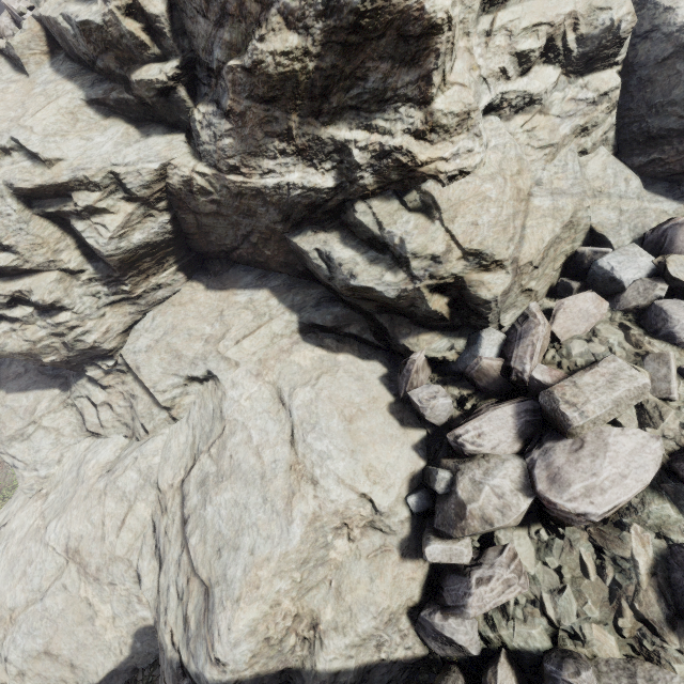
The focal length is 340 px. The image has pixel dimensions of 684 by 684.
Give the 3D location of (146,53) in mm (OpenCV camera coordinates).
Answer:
(-2537, -3747, 4449)

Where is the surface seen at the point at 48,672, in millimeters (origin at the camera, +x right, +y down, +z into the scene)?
(-5646, 6366, 6582)

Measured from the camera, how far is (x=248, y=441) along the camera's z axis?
5547mm

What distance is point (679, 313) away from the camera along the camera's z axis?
4.06m

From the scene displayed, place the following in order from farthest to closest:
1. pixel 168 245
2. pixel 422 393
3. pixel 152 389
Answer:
pixel 152 389 > pixel 168 245 > pixel 422 393

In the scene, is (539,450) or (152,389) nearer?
(539,450)

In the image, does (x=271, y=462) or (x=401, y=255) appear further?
(x=271, y=462)

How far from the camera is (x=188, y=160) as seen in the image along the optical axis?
16.7 ft

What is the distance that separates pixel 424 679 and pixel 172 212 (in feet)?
25.3

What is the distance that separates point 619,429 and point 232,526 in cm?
501

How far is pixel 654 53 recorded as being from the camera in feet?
15.4

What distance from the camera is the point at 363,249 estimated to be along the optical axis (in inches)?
196

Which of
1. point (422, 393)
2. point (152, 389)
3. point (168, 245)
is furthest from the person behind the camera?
point (152, 389)

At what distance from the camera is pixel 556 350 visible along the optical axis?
4617 millimetres

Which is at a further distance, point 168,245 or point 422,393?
point 168,245

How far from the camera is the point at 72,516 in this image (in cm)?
684

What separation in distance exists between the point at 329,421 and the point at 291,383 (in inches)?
40.4

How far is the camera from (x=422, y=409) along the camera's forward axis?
4.91m

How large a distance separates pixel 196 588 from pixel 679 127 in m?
9.57

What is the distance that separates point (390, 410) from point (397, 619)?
106 inches

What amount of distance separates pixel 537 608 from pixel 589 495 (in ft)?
4.88

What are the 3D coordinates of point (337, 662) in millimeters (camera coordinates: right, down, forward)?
(-59, 3897, 4164)

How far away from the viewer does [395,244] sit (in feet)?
14.6
